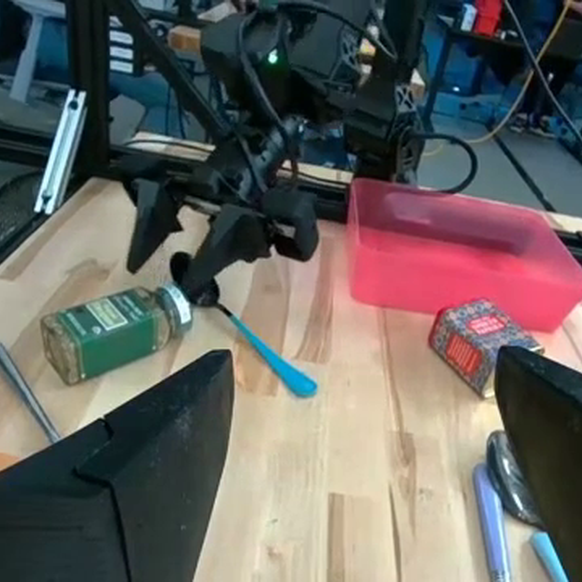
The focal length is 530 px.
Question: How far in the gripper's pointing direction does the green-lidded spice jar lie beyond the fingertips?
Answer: Approx. 25.2 centimetres.

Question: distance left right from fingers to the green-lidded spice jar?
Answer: Left: 17.1 centimetres.

